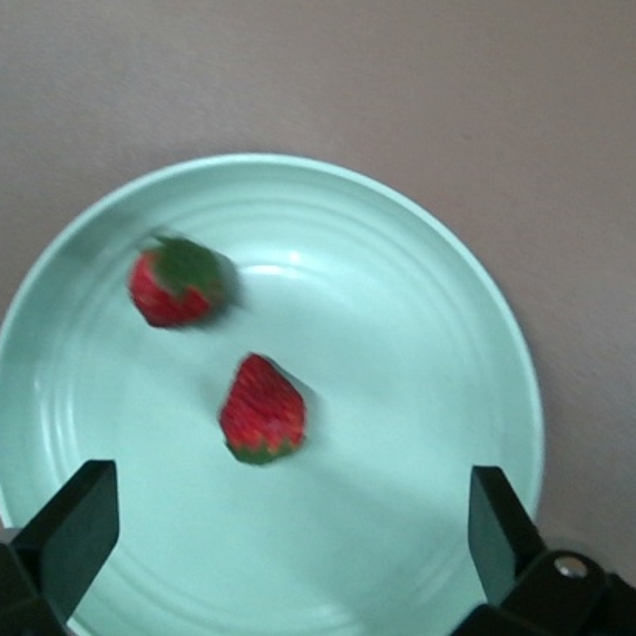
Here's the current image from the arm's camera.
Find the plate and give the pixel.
x=497, y=358
